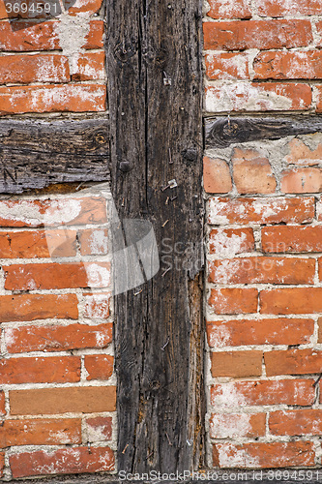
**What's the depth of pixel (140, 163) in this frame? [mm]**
1172 mm

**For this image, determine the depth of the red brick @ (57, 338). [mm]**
1180 mm

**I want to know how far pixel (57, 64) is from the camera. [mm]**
1141 mm

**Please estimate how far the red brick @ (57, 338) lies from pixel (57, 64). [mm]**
623 mm

